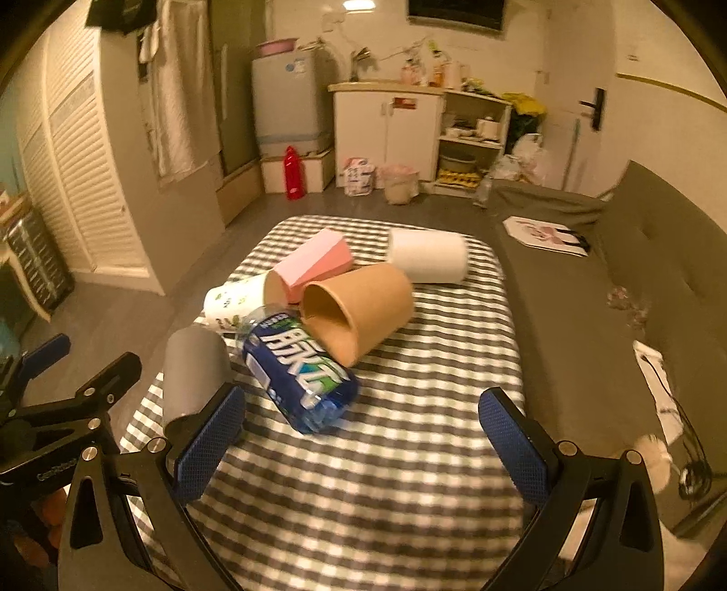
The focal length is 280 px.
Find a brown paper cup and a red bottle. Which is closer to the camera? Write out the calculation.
Brown paper cup: pixel (354, 310), depth ≈ 23.1 cm
Red bottle: pixel (294, 165), depth ≈ 169.6 cm
Compare the depths: 23.1 < 169.6
Closer to the camera: brown paper cup
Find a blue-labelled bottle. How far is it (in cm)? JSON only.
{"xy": [301, 378], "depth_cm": 19.6}
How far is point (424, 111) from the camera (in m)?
1.499
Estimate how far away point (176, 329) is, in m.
0.960
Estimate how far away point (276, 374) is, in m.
0.205
